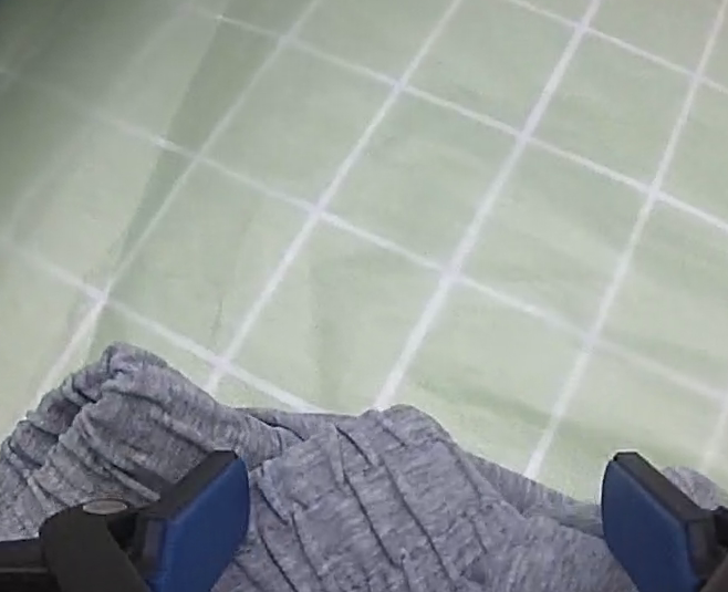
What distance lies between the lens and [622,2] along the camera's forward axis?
0.792 ft

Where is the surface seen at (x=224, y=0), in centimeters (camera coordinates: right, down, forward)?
(-4.5, -9.2, 24.7)

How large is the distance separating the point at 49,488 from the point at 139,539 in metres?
0.06

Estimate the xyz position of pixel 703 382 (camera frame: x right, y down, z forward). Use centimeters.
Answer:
(8.3, 2.1, 19.1)

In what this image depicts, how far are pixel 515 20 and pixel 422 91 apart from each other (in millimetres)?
40

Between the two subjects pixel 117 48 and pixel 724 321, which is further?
pixel 117 48

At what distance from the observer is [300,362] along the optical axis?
0.654 feet

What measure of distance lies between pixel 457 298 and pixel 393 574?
78 mm

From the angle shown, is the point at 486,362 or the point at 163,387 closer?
the point at 163,387

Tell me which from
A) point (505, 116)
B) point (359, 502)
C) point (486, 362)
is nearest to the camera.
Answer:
point (359, 502)

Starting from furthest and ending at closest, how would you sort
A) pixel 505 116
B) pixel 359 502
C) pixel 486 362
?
pixel 505 116
pixel 486 362
pixel 359 502

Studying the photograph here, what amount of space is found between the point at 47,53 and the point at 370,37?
102mm

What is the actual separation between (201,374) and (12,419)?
2.02 inches

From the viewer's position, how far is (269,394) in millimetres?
197

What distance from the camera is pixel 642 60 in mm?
232

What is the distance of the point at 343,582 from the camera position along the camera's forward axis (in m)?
0.15

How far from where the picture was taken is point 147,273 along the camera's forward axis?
0.21m

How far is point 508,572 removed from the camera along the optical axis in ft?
0.49

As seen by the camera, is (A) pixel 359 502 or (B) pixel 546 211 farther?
(B) pixel 546 211

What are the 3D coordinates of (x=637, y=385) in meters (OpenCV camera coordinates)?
(0.066, 0.022, 0.192)

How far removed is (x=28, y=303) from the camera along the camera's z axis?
0.21m

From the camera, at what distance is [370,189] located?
217mm
